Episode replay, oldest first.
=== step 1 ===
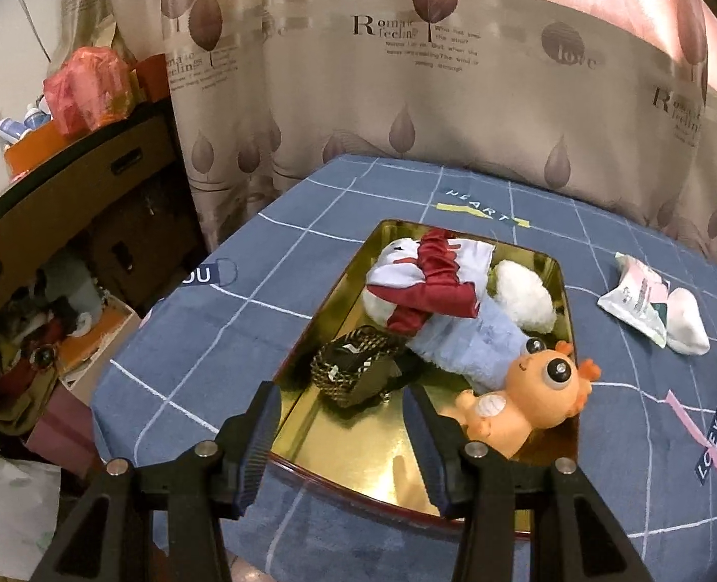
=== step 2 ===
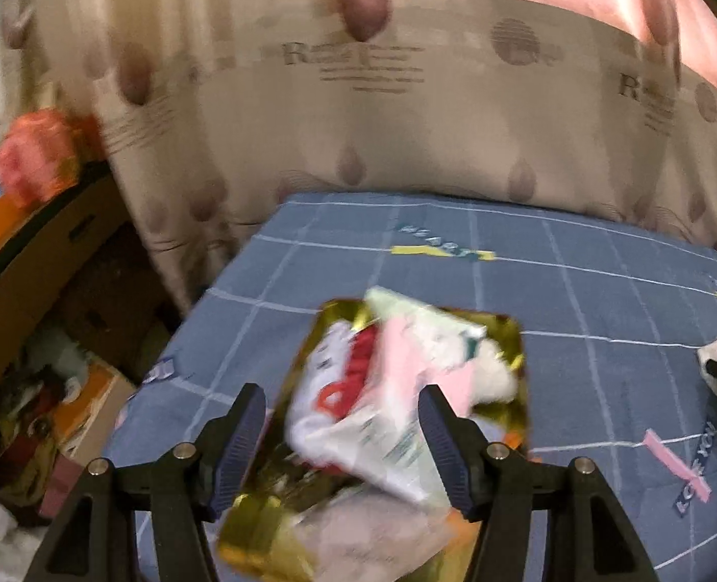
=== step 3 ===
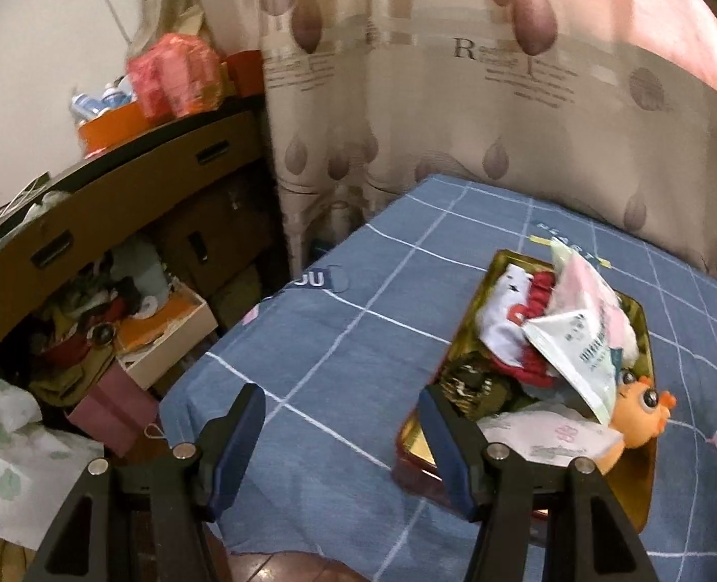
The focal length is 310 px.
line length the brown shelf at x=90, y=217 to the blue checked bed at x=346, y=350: 53 centimeters
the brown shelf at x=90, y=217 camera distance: 41 centimeters
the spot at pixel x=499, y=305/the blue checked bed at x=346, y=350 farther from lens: the blue checked bed at x=346, y=350
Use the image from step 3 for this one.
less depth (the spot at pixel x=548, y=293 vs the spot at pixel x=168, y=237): the spot at pixel x=548, y=293
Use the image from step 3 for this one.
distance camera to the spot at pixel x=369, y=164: 62 centimeters
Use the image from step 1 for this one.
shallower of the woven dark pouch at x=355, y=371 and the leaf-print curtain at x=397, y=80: the woven dark pouch
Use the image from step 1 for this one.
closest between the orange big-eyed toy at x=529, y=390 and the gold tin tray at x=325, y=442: the orange big-eyed toy
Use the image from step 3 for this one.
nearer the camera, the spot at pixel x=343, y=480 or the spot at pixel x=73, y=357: the spot at pixel x=343, y=480
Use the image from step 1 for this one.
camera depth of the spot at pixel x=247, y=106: 57 centimeters
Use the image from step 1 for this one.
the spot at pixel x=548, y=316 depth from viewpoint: 21 centimeters
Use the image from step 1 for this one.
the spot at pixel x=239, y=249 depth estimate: 34 centimeters
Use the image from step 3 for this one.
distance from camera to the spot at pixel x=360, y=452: 19 centimeters
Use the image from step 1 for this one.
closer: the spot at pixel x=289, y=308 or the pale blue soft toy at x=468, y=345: the pale blue soft toy at x=468, y=345
